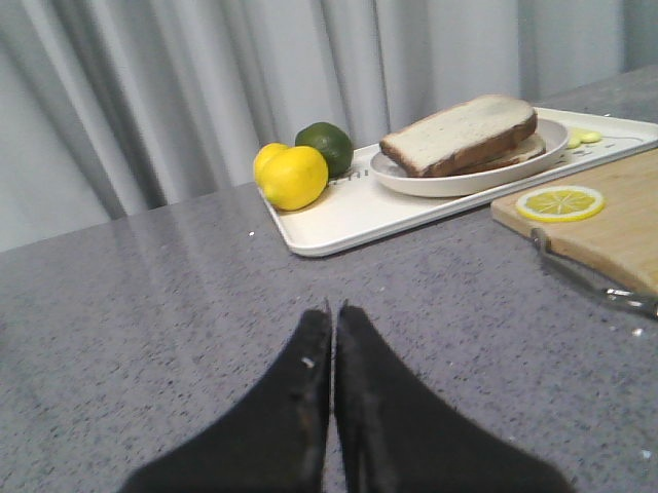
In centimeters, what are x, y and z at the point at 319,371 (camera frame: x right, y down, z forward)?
(-0.2, 2.7, 9.2)

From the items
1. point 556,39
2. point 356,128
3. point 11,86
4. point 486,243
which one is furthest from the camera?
point 556,39

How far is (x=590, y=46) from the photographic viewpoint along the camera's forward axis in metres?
0.798

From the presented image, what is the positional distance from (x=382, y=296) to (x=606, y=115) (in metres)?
0.433

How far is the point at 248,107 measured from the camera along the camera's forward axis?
2.269ft

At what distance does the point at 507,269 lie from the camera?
0.336 m

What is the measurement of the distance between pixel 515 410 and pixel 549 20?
0.734 metres

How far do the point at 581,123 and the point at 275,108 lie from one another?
39.1cm

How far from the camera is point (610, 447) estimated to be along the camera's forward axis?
20.0 centimetres

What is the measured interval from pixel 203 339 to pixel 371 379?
0.283 meters

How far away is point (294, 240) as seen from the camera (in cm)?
46.2

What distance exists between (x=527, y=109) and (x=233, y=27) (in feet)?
1.292

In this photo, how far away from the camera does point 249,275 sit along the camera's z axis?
0.422 m

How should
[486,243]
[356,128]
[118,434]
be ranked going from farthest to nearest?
[356,128], [486,243], [118,434]

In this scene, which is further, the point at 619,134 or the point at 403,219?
the point at 619,134

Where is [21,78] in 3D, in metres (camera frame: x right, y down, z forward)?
(-0.366, -0.172, 0.602)

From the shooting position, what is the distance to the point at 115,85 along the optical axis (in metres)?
0.659

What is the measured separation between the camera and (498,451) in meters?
0.064

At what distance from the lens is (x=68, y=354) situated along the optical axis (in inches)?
14.59

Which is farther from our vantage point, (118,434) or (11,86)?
(11,86)

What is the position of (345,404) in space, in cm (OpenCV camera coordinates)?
(0.3, 3.5, 9.7)

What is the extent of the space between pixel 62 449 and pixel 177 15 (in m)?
0.537

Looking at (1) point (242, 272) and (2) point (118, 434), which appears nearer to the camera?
(2) point (118, 434)
